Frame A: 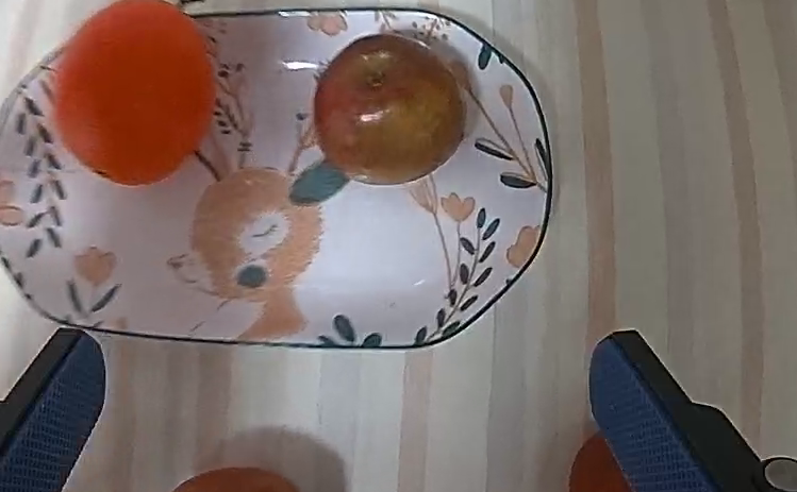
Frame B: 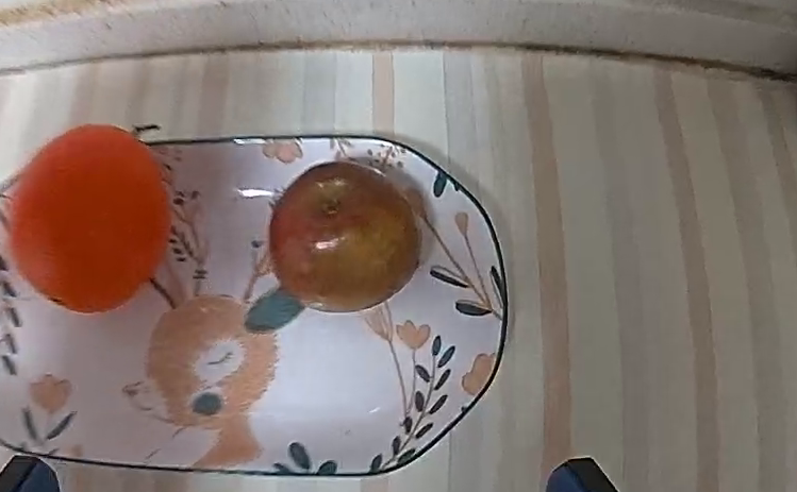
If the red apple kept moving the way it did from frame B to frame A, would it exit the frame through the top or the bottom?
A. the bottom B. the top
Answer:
B
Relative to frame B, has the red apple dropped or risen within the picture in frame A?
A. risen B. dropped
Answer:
A
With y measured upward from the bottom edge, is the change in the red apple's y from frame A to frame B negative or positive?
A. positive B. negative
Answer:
B
